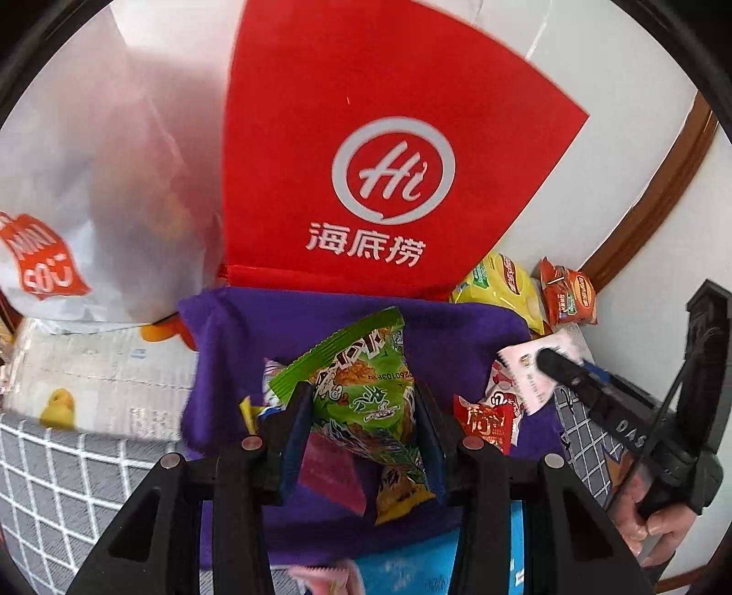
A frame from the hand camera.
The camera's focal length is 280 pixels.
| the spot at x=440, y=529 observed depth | 15.4cm |
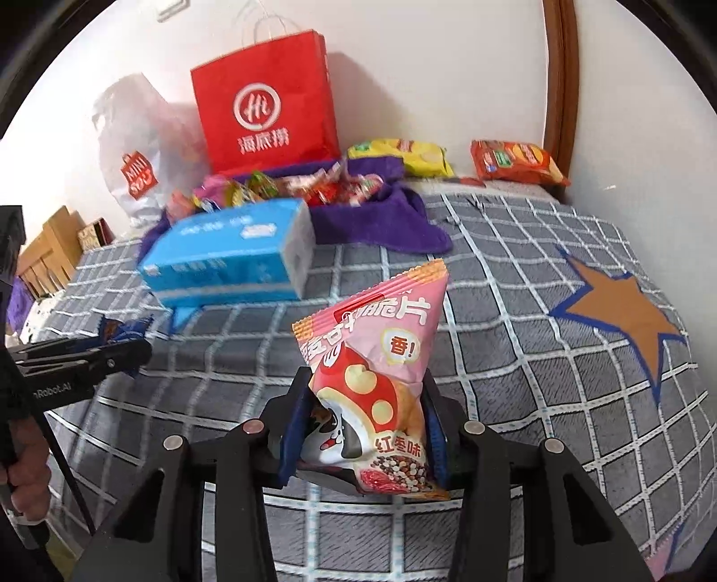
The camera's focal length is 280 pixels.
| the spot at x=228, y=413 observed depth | 14.6cm |
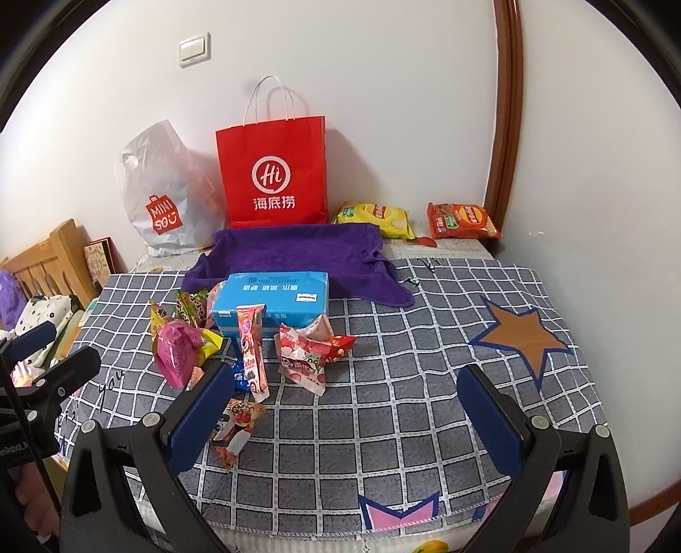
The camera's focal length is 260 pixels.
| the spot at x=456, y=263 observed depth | 49.4cm |
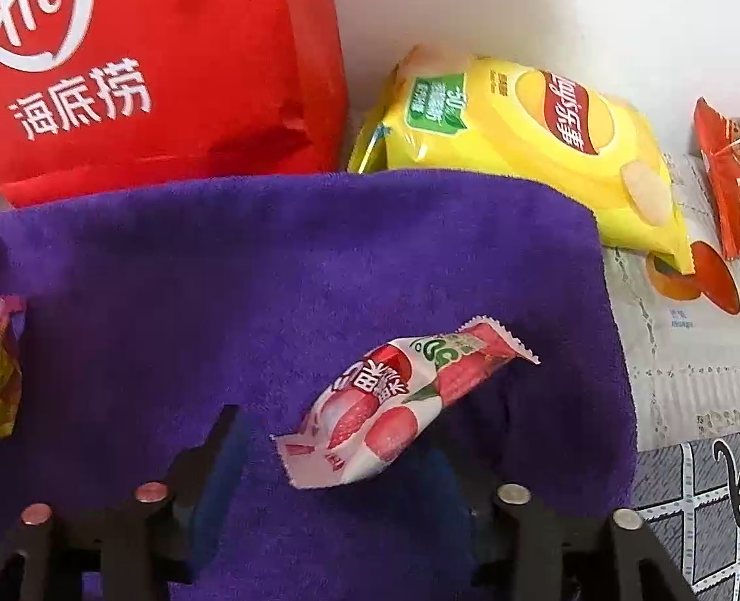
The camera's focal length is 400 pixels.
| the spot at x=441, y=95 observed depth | 17.7cm |
